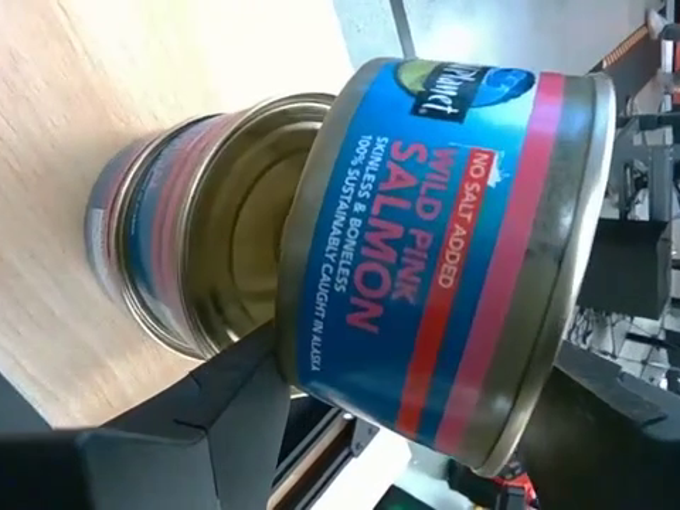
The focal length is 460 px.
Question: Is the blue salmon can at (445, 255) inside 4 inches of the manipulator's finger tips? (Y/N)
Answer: Y.

